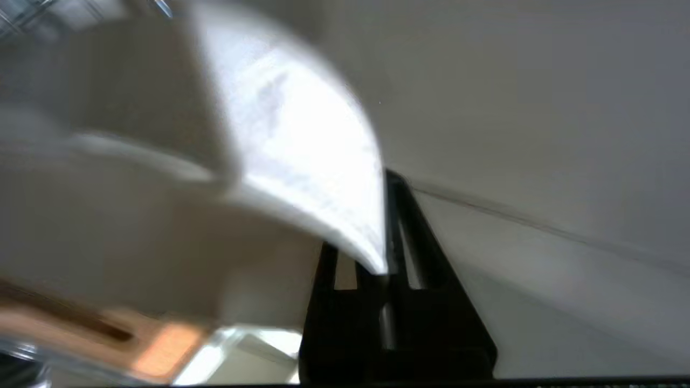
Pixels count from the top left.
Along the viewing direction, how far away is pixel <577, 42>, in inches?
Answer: 6.8 in.
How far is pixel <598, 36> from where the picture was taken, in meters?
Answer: 0.169 m.
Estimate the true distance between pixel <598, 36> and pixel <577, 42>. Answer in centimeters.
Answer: 0.9 cm.
